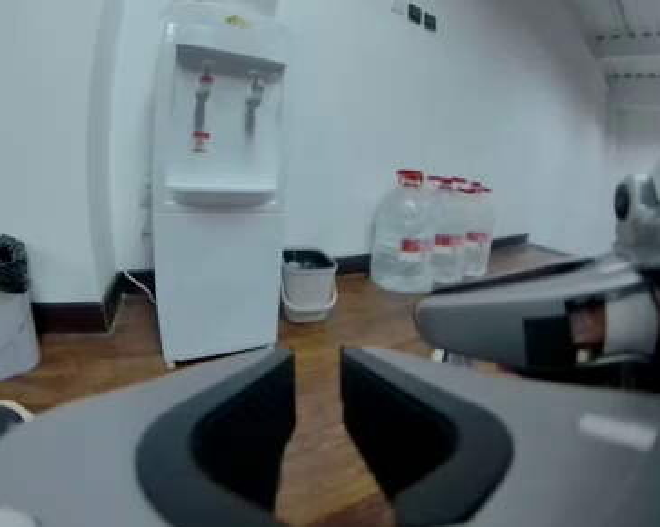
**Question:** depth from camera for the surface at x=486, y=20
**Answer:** 1344 millimetres

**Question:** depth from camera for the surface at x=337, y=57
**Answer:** 937 millimetres

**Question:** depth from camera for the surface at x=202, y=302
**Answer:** 574 millimetres

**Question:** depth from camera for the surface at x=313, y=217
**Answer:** 1113 millimetres

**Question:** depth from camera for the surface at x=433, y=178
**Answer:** 1253 millimetres

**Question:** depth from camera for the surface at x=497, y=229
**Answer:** 1979 millimetres

